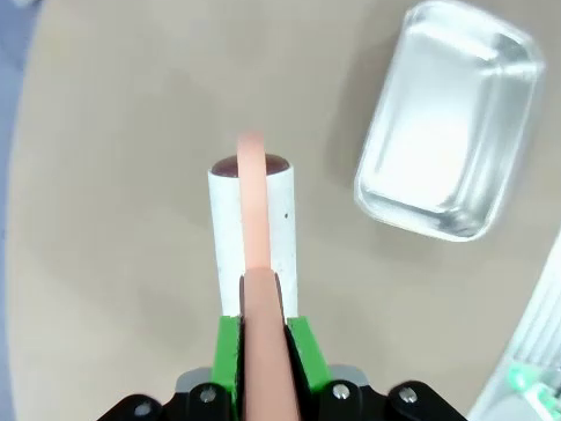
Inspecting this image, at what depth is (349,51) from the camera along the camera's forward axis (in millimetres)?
360

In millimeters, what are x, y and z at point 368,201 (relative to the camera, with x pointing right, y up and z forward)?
(73, 7, 342)

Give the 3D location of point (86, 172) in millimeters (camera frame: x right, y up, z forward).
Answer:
(-197, 40, 396)

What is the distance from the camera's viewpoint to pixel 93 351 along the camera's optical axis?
446mm

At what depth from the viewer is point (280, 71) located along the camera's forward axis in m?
0.367

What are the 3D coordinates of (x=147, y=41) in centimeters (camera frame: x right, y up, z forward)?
(-12.4, 16.2, 36.4)

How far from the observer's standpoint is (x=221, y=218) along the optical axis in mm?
195

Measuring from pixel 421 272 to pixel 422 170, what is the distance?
103 mm

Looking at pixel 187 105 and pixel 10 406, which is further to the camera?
pixel 10 406

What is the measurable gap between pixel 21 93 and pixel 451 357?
0.555 metres

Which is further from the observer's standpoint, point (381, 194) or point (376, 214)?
point (381, 194)

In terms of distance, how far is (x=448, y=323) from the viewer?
41.7cm

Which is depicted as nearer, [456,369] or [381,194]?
[381,194]

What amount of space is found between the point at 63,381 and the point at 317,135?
1.422ft

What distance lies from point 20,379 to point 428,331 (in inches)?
20.88

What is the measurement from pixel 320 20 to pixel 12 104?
1.340m

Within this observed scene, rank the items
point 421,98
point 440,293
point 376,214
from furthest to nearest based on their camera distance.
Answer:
point 440,293, point 421,98, point 376,214

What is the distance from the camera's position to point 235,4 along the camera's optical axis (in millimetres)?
353

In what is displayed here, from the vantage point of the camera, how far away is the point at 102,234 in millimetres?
411

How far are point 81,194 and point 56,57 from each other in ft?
0.485

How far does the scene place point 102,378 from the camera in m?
0.455

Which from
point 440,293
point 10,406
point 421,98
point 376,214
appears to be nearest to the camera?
point 376,214

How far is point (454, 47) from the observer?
0.350 m
